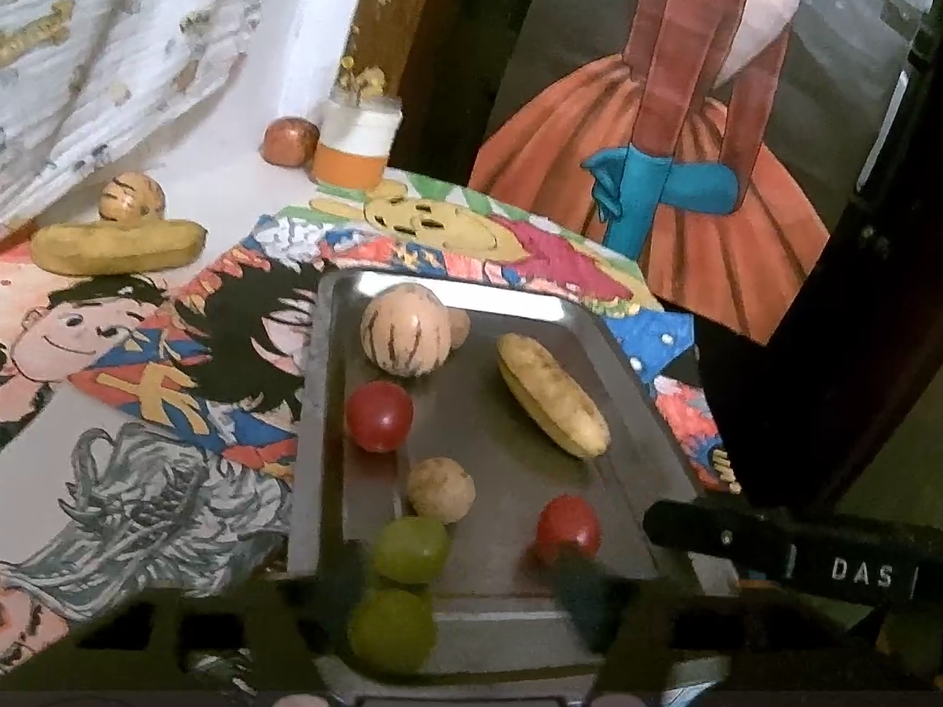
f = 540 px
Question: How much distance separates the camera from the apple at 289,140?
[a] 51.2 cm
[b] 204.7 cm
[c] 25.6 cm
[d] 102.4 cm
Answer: a

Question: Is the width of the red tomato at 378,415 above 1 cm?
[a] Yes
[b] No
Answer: a

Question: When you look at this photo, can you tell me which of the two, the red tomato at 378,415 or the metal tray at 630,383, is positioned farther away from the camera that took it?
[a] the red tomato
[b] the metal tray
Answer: b

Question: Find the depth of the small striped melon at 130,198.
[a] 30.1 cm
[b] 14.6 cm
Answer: a

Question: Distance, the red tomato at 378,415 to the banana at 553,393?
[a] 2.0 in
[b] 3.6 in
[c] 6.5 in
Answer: b

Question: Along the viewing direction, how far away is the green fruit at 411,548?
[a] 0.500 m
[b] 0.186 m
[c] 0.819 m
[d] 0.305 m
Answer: b

